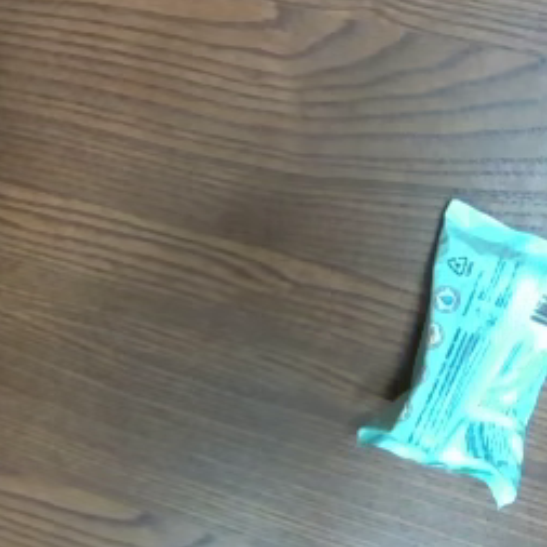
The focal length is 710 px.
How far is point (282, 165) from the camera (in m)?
0.364
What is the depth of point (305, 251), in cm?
36.7
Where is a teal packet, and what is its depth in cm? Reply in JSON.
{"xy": [517, 295], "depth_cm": 32.6}
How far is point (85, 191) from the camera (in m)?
0.386
